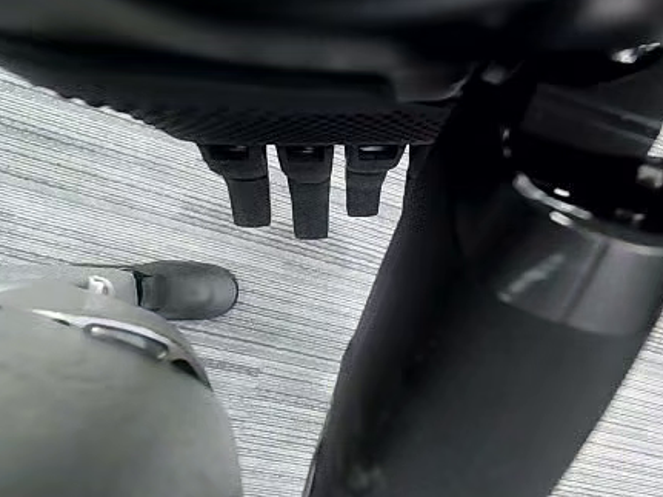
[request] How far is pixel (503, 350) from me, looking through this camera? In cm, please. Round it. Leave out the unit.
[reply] 6
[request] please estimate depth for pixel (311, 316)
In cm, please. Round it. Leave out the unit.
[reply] 60
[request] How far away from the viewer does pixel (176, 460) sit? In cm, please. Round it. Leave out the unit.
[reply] 17
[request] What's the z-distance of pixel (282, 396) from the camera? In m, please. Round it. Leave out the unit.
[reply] 0.59
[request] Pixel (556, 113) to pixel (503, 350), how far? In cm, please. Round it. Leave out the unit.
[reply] 3
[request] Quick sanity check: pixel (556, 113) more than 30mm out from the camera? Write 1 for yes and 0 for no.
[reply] 1
